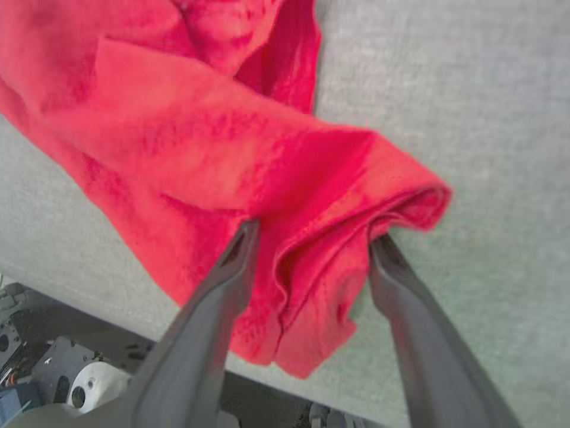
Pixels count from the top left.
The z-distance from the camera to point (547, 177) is 97 millimetres.
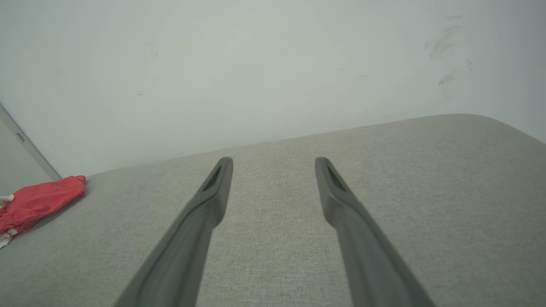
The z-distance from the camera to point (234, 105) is 620 millimetres.
